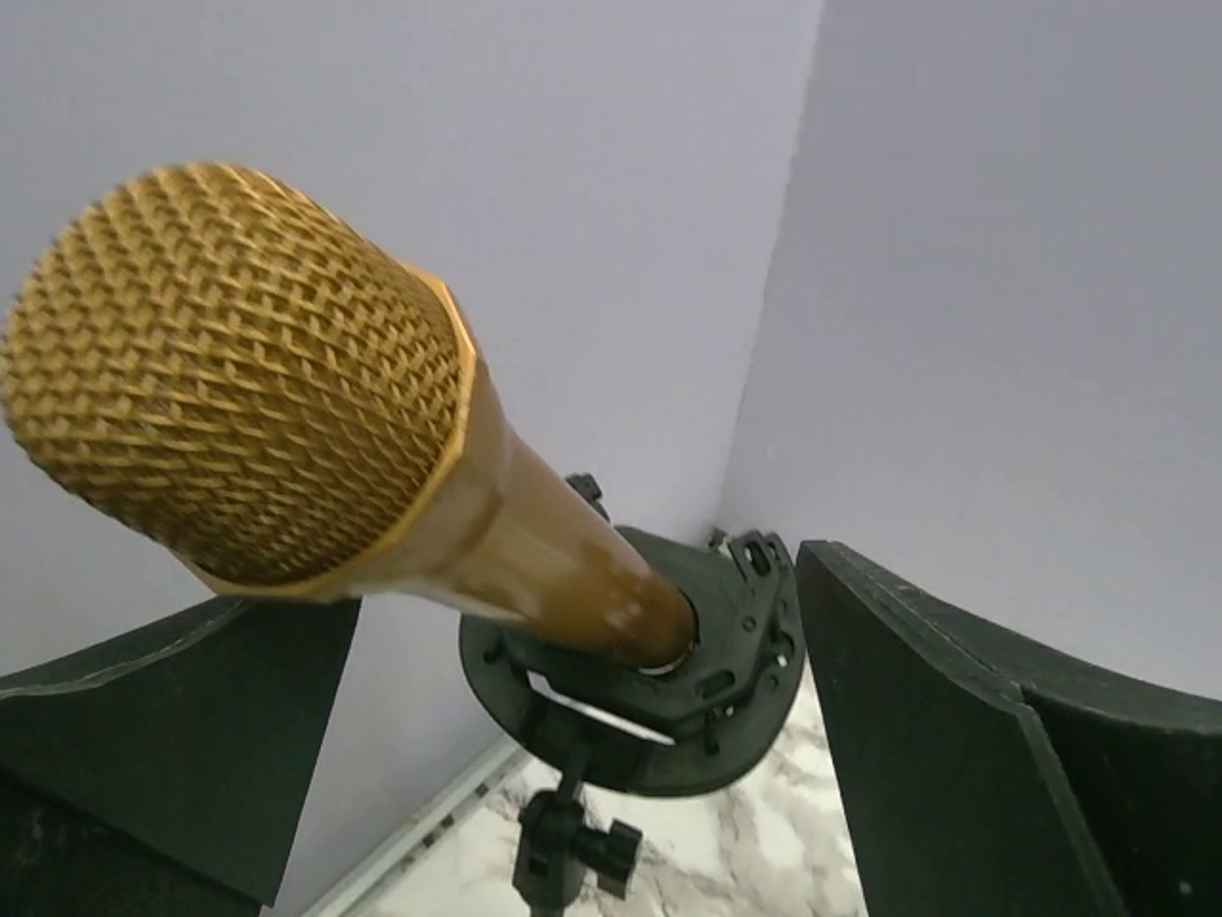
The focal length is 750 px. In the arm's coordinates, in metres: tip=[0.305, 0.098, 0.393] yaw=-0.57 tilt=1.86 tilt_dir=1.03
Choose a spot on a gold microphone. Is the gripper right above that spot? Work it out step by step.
Gold microphone: pixel (287, 383)
Going straight down, the gripper lands at: (582, 575)
Offset right in the image ≈ -0.033 m
Offset up in the image ≈ -0.050 m (measured parallel to the ground, though from here the point appears above the landing spot)
Image right, in the arm's axes = (cos(yaw), sin(yaw)) = (cos(-0.57), sin(-0.57)) = (0.842, -0.540)
Image up, in the arm's axes = (-sin(yaw), cos(yaw)) = (0.540, 0.842)
Move = offset right · image right + offset up · image up = -0.033 · (0.842, -0.540) + (-0.050) · (0.540, 0.842) = (-0.055, -0.024) m
Goal = tip + move = (0.305, 0.098) + (-0.055, -0.024) = (0.250, 0.074) m
Length of the move = √((-0.055)² + (-0.024)²) = 0.060 m
Lined up (within 0.02 m)? 0.060 ≥ 0.02, so no
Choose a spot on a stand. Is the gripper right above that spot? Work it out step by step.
Stand: pixel (562, 851)
Going straight down, the gripper lands at: (582, 575)
Offset right in the image ≈ 0.004 m
Offset up in the image ≈ -0.001 m
Image right, in the arm's axes = (cos(yaw), sin(yaw)) = (cos(-0.57), sin(-0.57)) = (0.842, -0.540)
Image up, in the arm's axes = (-sin(yaw), cos(yaw)) = (0.540, 0.842)
Move = offset right · image right + offset up · image up = 0.004 · (0.842, -0.540) + (-0.001) · (0.540, 0.842) = (0.003, -0.003) m
Goal = tip + move = (0.305, 0.098) + (0.003, -0.003) = (0.308, 0.095) m
Length of the move = √(0.003² + (-0.003)²) = 0.004 m
Lined up (within 0.02 m)? 0.004 < 0.02, so yes
